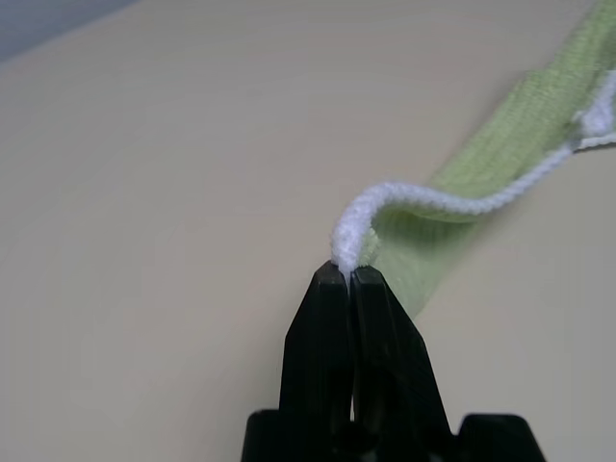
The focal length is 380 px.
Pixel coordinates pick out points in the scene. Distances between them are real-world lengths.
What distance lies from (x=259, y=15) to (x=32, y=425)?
0.662 m

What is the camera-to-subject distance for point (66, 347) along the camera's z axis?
329mm

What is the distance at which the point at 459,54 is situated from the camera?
0.493 metres

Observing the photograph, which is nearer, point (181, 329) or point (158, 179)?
point (181, 329)

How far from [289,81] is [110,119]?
0.856 ft

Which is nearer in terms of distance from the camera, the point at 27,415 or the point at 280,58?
the point at 27,415

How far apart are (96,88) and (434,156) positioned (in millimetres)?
536

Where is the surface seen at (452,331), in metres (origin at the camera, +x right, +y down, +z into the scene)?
(0.108, 0.069, 0.278)

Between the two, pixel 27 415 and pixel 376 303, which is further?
pixel 27 415

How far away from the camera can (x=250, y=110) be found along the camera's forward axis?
49.4 cm

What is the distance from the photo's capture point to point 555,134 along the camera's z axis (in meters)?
0.350

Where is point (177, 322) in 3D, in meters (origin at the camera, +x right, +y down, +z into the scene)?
(-0.110, 0.073, 0.326)

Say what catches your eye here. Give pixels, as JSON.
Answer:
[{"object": "white edging", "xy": [356, 225]}]

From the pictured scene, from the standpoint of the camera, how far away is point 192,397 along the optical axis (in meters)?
0.286

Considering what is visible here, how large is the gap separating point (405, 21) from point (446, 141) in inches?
11.08

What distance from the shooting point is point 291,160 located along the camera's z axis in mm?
423

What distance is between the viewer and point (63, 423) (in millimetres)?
290

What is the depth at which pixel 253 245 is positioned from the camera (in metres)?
0.361
